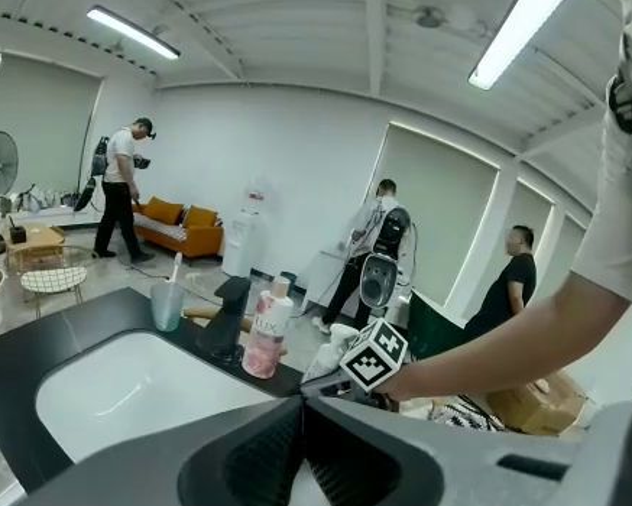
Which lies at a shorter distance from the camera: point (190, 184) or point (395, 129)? point (395, 129)
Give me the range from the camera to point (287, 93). 2.70 m
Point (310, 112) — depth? 2.69 m
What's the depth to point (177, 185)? 3.10 m
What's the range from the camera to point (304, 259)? 2.84 m
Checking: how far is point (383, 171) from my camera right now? 2.66 m
